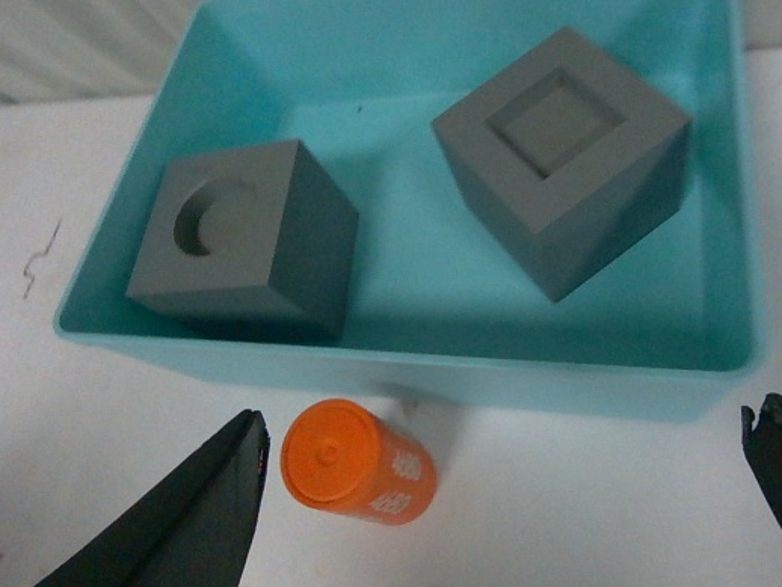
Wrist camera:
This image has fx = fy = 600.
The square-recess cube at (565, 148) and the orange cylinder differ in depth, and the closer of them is the orange cylinder.
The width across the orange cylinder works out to 4 cm.
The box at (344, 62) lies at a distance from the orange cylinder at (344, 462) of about 29 cm.
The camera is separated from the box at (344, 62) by 42 cm.
